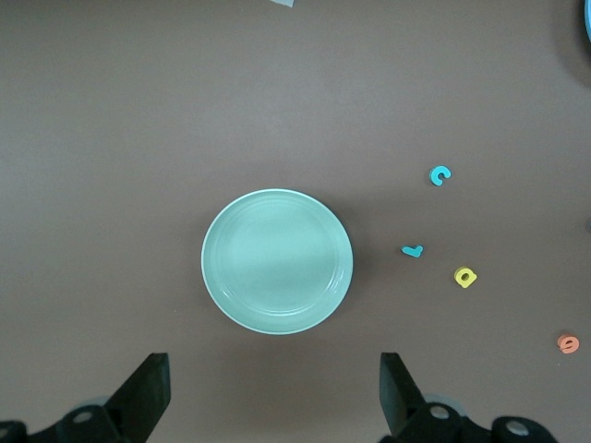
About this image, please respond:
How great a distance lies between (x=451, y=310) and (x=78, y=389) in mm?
564

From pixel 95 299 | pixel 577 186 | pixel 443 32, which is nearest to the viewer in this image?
pixel 443 32

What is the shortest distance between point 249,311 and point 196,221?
143mm

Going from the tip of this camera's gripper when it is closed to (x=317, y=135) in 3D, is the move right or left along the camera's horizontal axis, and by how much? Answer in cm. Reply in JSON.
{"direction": "right", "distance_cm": 3.4}

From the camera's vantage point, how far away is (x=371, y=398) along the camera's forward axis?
532mm

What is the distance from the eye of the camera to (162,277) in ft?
1.641

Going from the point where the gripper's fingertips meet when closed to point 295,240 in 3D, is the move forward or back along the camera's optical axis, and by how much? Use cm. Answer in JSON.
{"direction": "forward", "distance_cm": 31.7}

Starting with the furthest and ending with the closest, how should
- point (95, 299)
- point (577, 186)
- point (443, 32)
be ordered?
point (95, 299) → point (577, 186) → point (443, 32)

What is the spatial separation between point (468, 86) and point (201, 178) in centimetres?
35.9

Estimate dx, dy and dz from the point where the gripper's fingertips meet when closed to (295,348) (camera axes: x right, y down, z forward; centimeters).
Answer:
(0.7, 11.6, 35.3)

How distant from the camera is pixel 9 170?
474 mm

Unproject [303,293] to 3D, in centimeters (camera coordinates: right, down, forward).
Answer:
(0.7, 9.5, 49.5)

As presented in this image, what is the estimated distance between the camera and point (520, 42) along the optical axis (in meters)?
0.432

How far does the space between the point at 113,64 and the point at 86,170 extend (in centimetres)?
14.1

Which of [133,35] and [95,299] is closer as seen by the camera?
[133,35]

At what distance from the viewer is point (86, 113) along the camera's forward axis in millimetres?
458

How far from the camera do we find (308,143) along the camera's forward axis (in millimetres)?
460

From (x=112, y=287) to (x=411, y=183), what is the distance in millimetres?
438

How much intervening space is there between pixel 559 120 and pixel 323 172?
30.5cm

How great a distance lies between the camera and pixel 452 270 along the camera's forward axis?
49.0cm

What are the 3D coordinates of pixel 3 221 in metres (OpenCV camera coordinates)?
(-0.406, -0.006, 0.488)

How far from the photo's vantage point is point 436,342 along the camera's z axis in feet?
1.680

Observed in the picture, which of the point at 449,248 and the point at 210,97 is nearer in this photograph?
the point at 210,97

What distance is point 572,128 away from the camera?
451 millimetres

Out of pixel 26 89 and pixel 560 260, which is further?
pixel 560 260

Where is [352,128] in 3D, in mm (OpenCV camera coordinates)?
(69, -123, 456)

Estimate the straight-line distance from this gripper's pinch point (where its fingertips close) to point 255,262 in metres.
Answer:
0.329
